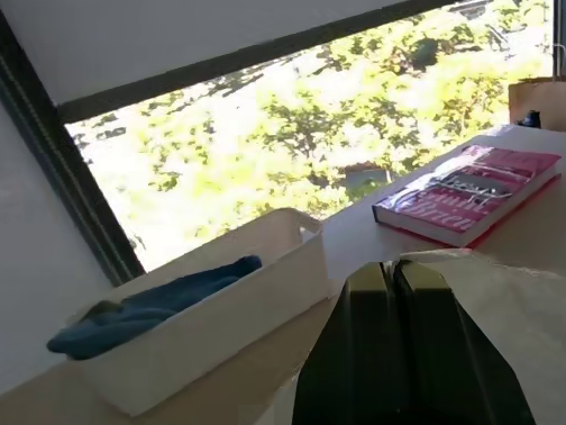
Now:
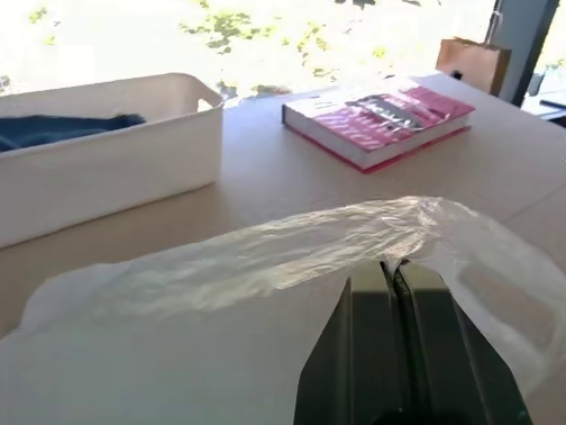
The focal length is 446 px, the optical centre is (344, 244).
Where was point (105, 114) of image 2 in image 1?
[229, 261]
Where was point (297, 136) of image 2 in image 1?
[392, 230]
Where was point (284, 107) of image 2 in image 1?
[374, 207]
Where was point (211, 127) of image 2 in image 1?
[314, 252]
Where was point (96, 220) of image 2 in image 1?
[239, 355]
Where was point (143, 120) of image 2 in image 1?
[259, 261]
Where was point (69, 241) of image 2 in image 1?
[221, 379]
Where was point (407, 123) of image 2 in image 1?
[493, 191]
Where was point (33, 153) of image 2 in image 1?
[184, 315]
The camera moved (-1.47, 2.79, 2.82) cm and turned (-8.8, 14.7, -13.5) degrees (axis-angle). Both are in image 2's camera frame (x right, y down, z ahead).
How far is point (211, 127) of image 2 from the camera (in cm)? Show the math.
In image 1: (314, 252)
Lens distortion: small
With the camera's turn undone = (314, 252) rotated by (8.8, -14.7, 13.5) degrees = (202, 160)
Parallax in y = 160 - 127 = 33 px
Pixels from centre = 160 - 244 = -84 px
Depth = (focal length * move down - pixels from centre * move ahead) / parallax = (446 * 2.79 - (-84) * 2.82) / 33 = (1244.34 - (-236.88)) / 33 = 1481.22 / 33 = 44.9 cm
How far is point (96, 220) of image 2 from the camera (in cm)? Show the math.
In image 1: (239, 355)
Lens distortion: small
With the camera's turn undone = (239, 355) rotated by (8.8, -14.7, 13.5) degrees = (95, 249)
Parallax in y = 249 - 220 = 29 px
Pixels from centre = 249 - 244 = 5 px
Depth = (focal length * move down - pixels from centre * move ahead) / parallax = (446 * 2.79 - 5 * 2.82) / 29 = (1244.34 - 14.1) / 29 = 1230.24 / 29 = 42.4 cm
